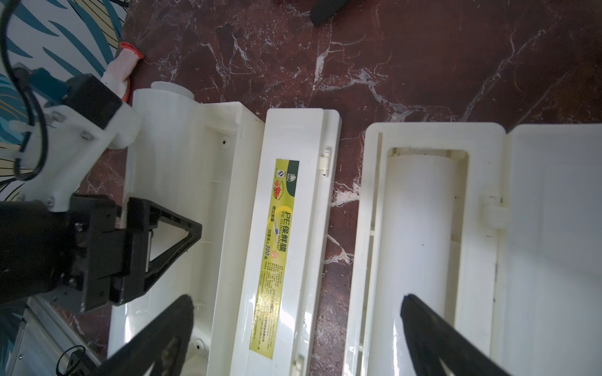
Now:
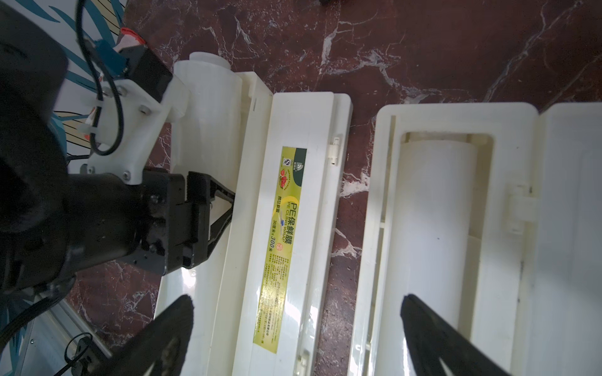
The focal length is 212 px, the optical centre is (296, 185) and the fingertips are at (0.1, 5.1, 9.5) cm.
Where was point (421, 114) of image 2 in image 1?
[405, 131]
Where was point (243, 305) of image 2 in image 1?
[239, 313]
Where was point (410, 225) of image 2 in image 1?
[398, 232]
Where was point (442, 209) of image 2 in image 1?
[426, 217]
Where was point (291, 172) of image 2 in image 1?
[285, 183]
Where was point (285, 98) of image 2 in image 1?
[278, 113]
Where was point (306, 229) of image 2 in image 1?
[299, 237]
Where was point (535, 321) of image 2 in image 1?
[509, 319]
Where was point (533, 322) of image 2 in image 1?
[507, 319]
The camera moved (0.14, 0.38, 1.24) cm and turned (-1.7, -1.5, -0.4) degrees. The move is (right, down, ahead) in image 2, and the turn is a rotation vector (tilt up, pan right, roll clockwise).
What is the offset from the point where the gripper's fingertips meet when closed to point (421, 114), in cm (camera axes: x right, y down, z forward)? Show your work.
Match in image 1: (405, 131)
Lens distortion: small
With the camera's turn undone = (405, 131) rotated by (1.7, 1.5, 0.4) degrees = (413, 124)
Parallax in y = 124 - 114 = 10 px
Pixels from centre = 124 - 185 = -61 px
Depth = (focal length · move down - pixels from centre · move ahead) / parallax = (212 · 0.38 - (-61) · 1.24) / 10 = (80.56 - (-75.64)) / 10 = 156.2 / 10 = 15.6 cm
Right of the camera ≈ 9.3 cm
Down from the camera ≈ -4.9 cm
Offset = (right, down, depth) - fingertips = (9.3, -4.9, 15.6) - (0.1, 5.1, 9.5) = (9.2, -10.0, 6.1) cm
Between the fingers? no
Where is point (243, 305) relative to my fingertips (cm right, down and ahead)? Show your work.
Match in image 1: (239, 313)
Lens distortion: small
With the camera's turn undone = (239, 313) rotated by (1.7, 1.5, 0.4) degrees = (245, 303)
Parallax in x = 245 - 243 = 2 px, too small to triangulate
Depth by eye ≈ 24.7 cm
Right of the camera ≈ -6.1 cm
Down from the camera ≈ 13.1 cm
Offset = (right, down, depth) - fingertips = (-6.1, 13.1, 24.7) - (0.1, 5.1, 9.5) = (-6.2, 8.0, 15.2) cm
Between the fingers? no
